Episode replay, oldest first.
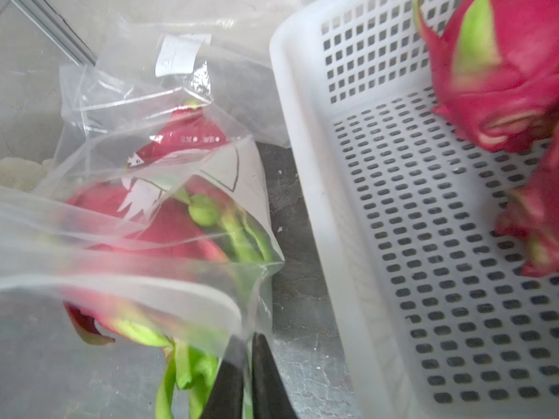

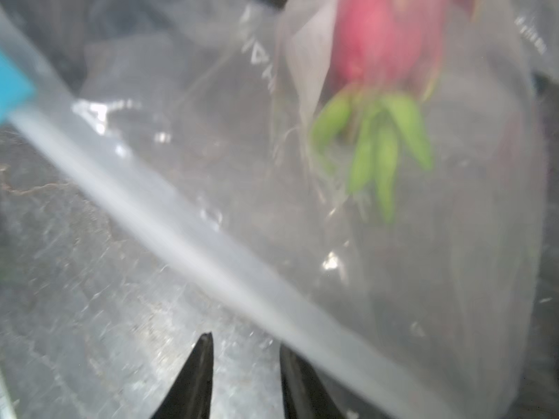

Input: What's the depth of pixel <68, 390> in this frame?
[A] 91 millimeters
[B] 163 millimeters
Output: B
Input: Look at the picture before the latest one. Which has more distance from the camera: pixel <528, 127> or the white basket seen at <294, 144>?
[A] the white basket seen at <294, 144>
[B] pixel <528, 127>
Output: B
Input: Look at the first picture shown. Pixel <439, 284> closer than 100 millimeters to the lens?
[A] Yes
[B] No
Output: B
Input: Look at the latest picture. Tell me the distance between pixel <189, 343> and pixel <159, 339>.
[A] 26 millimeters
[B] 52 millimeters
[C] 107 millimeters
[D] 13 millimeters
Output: A
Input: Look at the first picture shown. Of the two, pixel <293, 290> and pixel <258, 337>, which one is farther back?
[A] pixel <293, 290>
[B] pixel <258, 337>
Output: A
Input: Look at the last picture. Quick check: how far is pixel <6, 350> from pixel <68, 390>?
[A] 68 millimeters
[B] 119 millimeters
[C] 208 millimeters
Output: A
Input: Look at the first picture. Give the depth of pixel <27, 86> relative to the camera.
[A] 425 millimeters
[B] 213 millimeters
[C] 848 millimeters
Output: A
